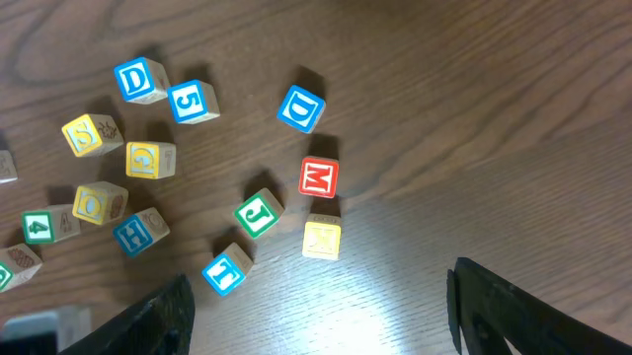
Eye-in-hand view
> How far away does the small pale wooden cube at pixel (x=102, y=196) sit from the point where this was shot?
Maybe 0.287 m.
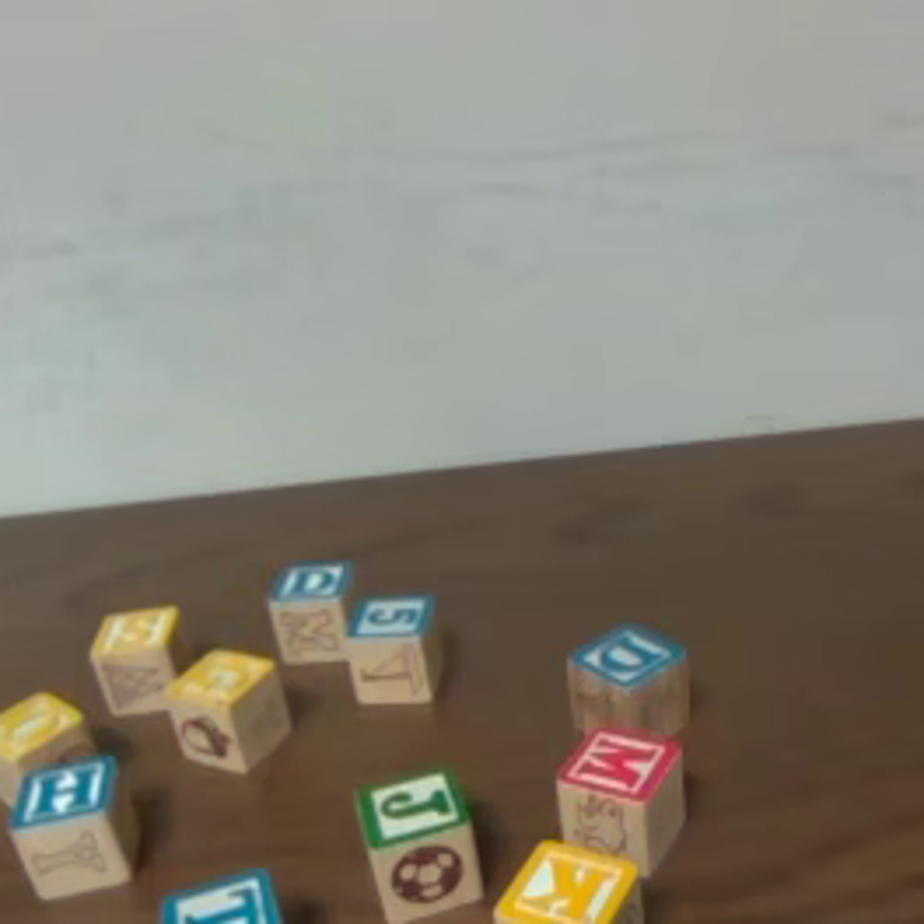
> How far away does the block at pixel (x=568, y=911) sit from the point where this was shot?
Maybe 0.293 m.
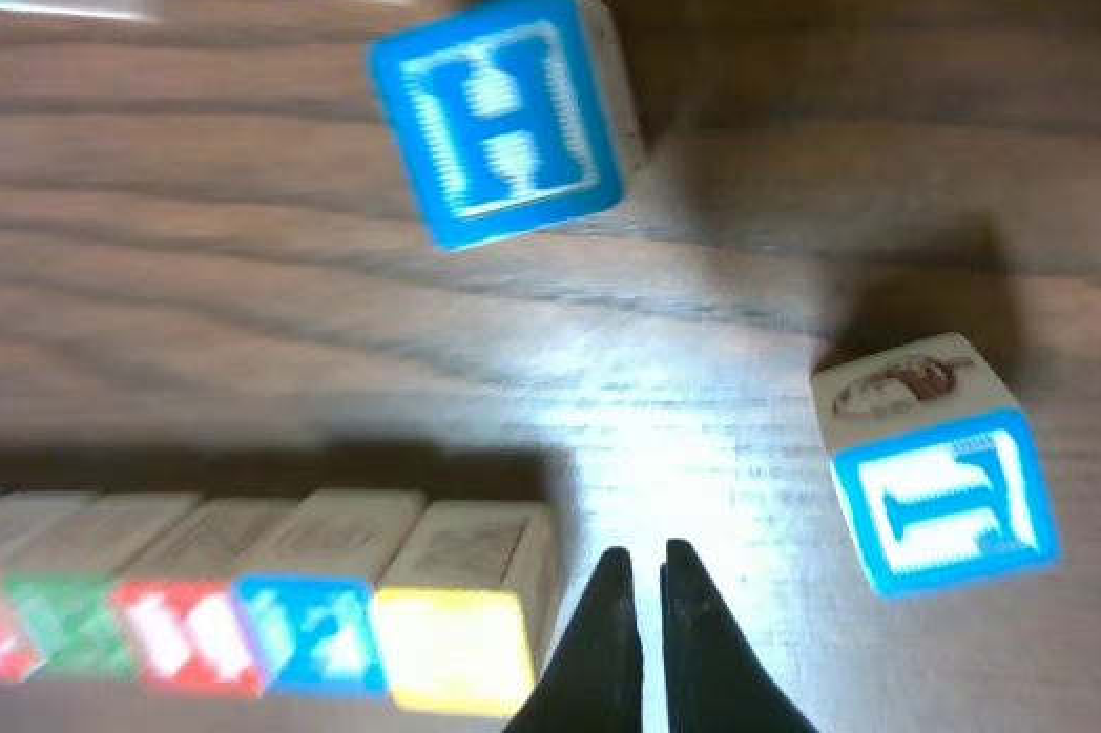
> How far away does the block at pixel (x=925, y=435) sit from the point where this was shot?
Maybe 0.105 m.
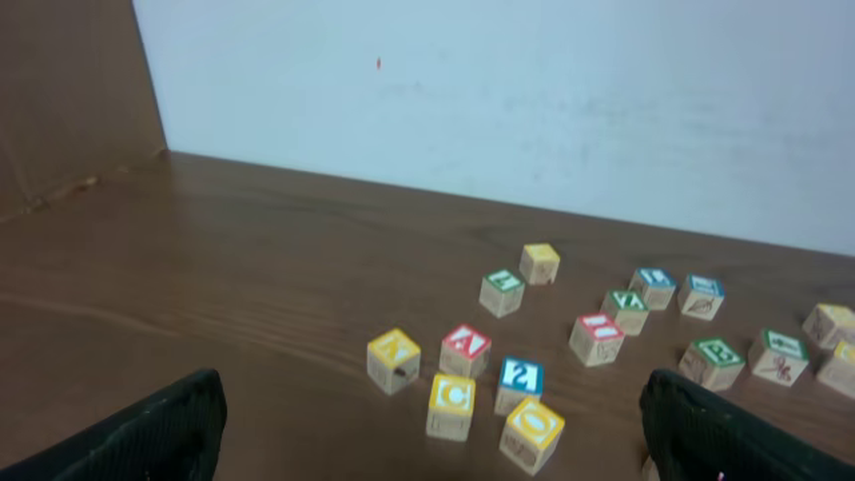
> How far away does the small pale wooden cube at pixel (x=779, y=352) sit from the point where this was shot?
Maybe 0.359 m.
